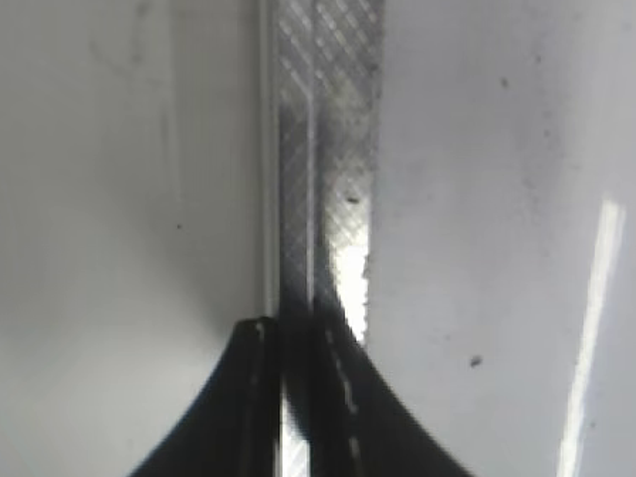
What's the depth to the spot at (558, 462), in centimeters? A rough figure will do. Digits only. 15
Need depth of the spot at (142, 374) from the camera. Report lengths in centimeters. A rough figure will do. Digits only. 12
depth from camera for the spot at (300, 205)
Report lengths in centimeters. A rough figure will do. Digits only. 11
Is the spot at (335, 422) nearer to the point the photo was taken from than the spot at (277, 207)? yes
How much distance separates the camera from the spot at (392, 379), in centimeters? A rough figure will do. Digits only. 13
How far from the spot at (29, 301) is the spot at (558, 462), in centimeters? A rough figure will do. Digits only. 11
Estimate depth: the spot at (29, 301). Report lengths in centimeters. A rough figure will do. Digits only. 11
